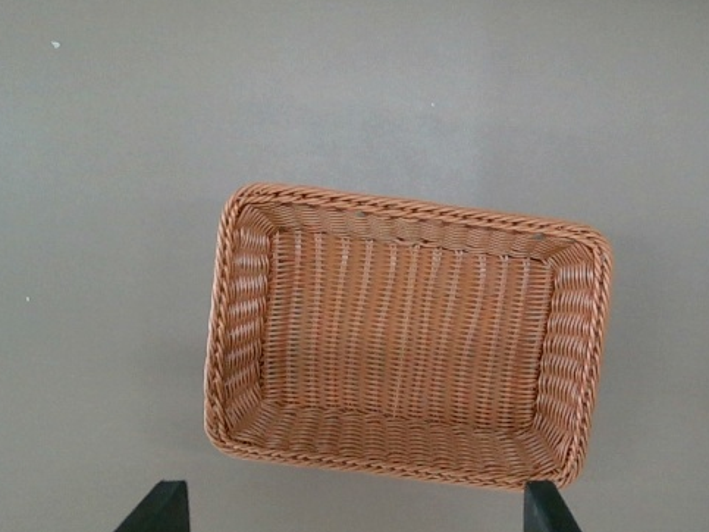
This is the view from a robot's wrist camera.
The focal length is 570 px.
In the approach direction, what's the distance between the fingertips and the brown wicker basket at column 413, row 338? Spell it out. Thirty-nine centimetres.
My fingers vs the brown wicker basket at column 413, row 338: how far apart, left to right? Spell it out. Three centimetres to the right.
